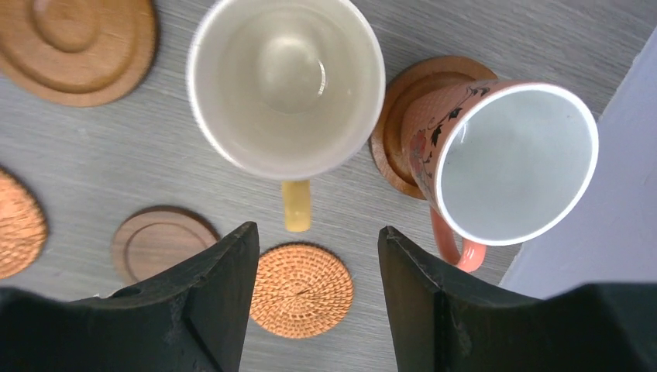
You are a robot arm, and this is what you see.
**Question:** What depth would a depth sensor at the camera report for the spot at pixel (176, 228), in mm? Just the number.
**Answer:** 271

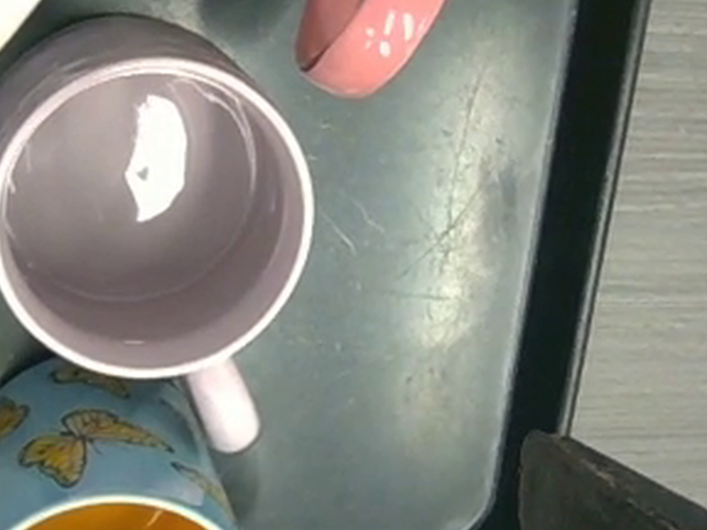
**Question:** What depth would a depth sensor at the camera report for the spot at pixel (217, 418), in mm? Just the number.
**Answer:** 321

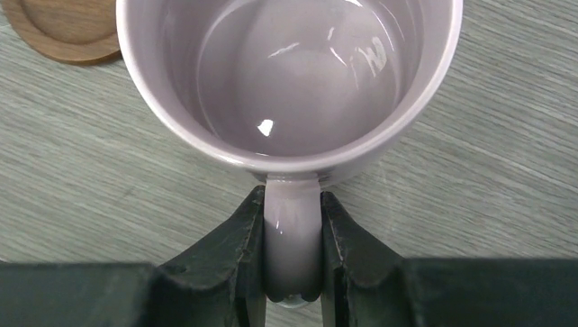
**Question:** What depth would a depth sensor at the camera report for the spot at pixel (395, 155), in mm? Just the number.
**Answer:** 195

